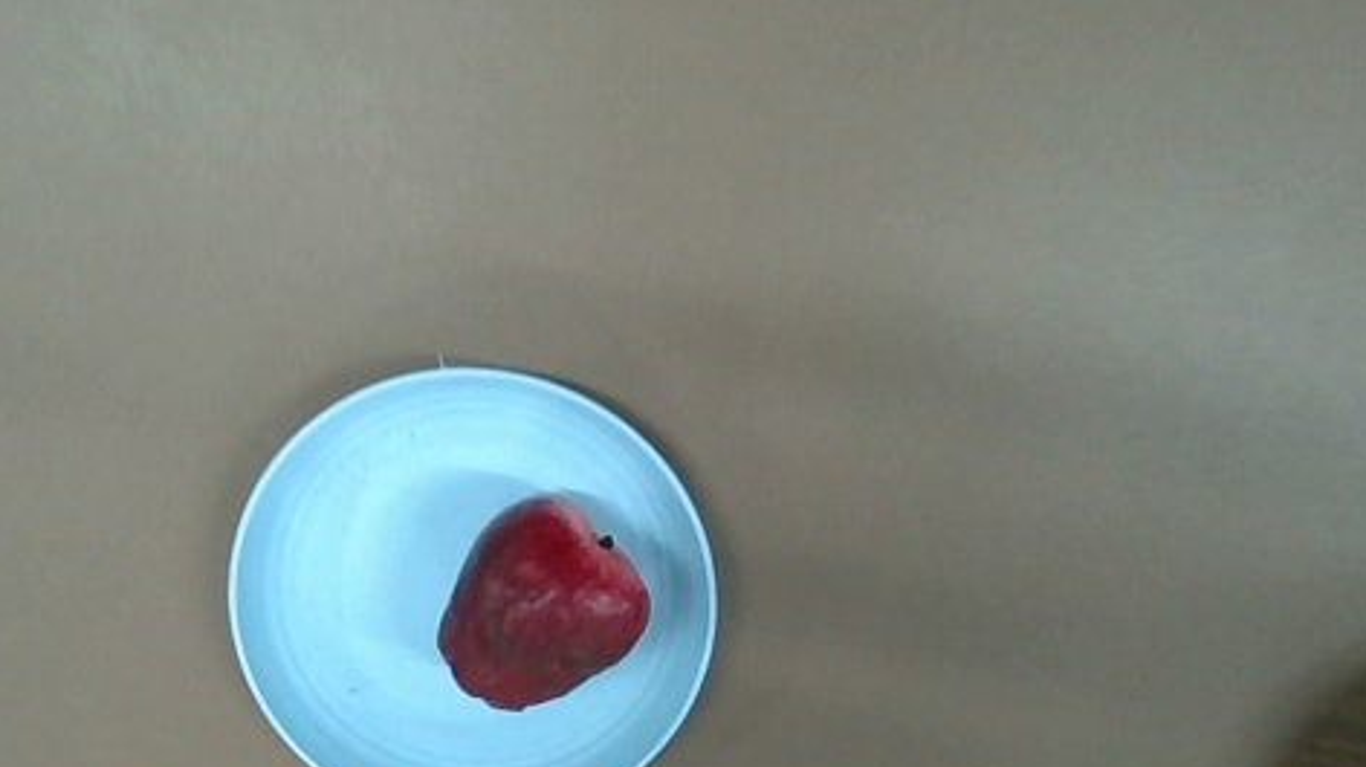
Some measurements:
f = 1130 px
1. I'm trying to figure out the layout here. Is the apple near (545, 603) on the left or the right of the blue plate near (334, 626) in the photo?
Right
2. Is the apple near (545, 603) less than 10 centimeters in width? Write 1 for yes and 0 for no.
1
